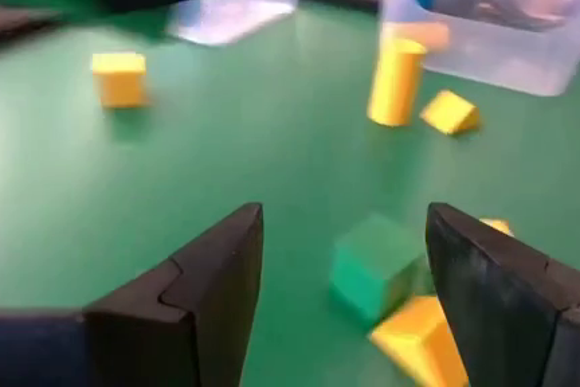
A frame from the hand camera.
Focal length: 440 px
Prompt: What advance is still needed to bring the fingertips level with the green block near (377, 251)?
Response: Roughly 6.5cm.

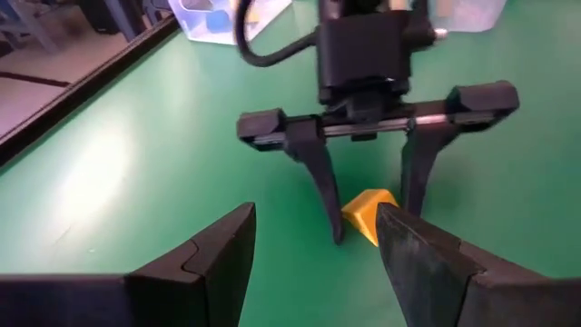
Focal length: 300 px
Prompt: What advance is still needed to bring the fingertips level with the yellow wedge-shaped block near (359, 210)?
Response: Roughly 8.7cm.

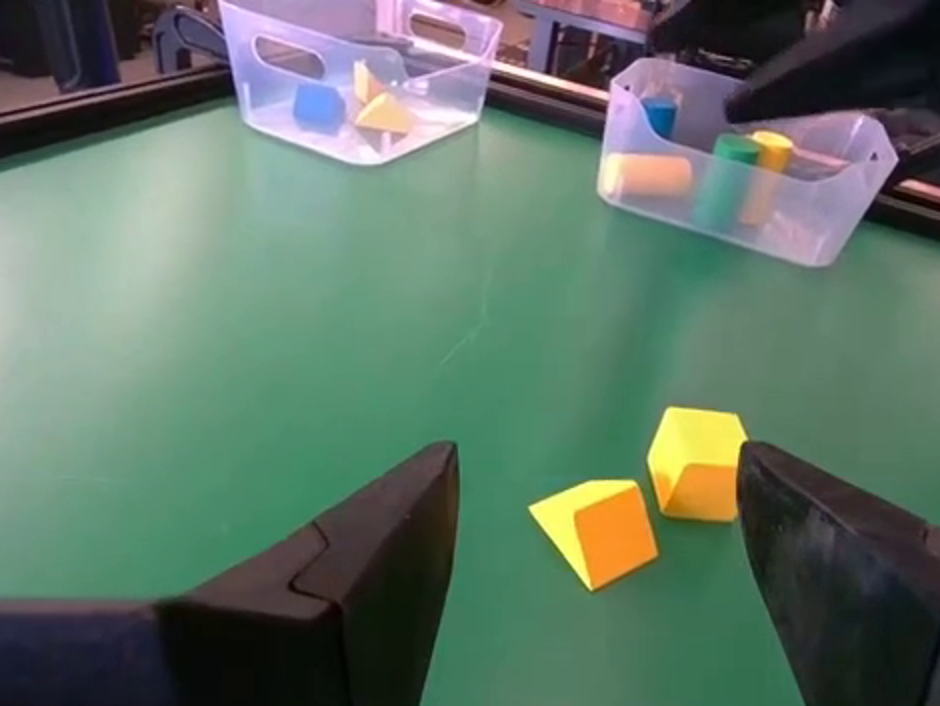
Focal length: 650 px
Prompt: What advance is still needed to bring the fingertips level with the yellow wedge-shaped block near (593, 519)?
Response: Roughly 8.9cm.

